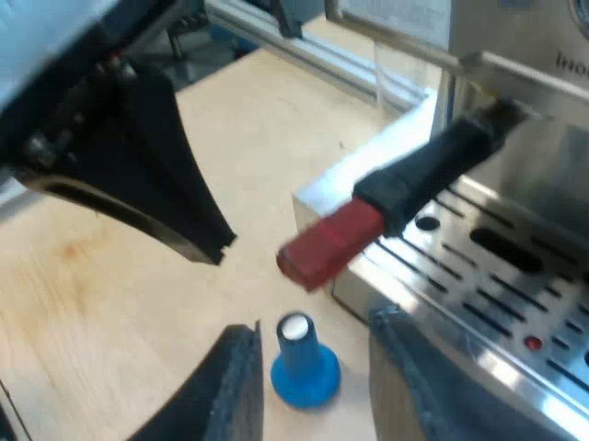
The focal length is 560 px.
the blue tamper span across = 4.6 cm
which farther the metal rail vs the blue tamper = the metal rail
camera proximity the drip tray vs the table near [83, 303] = the drip tray
